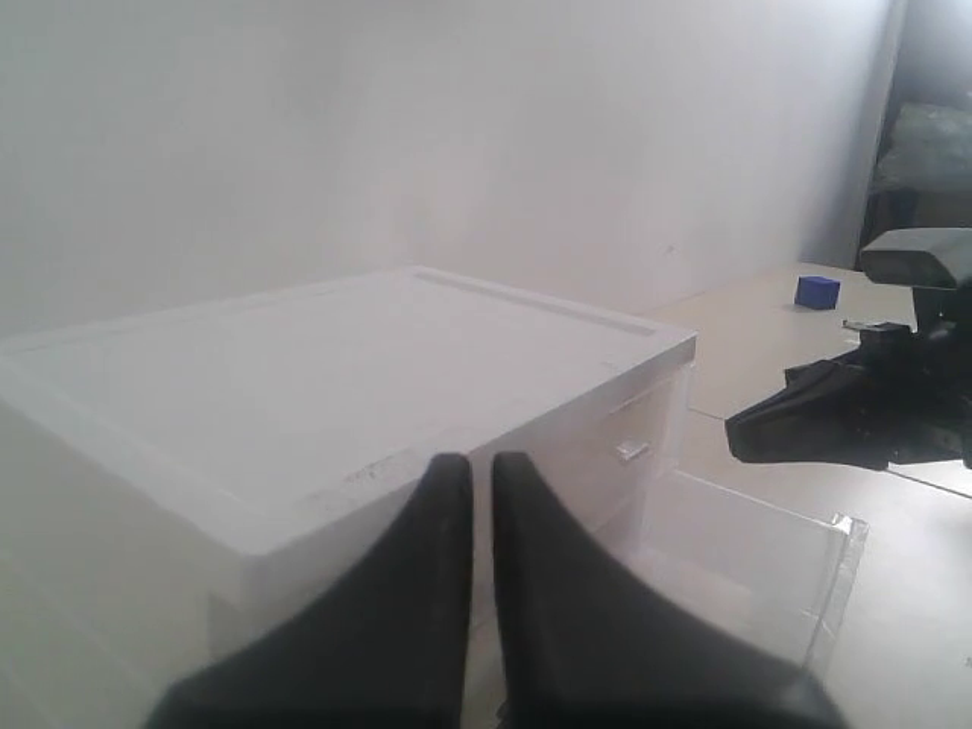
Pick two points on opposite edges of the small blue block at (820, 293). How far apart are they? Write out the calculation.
Actual span ≈ 7.9 cm
Edge pixels: (796, 290), (838, 296)
Apparent span = √((838 − 796)² + (296 − 290)²) = 42 px
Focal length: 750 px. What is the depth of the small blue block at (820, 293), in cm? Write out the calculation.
Distance = focal length × actual span ÷ apparent span = 750 × 7.9 ÷ 42 = 141.1 cm
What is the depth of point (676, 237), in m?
1.302
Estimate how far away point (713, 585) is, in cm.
49.9
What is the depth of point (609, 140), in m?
1.041
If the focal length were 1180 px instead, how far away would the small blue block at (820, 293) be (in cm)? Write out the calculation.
Distance = focal length × actual span ÷ apparent span = 1180 × 7.9 ÷ 42 = 222.0 cm
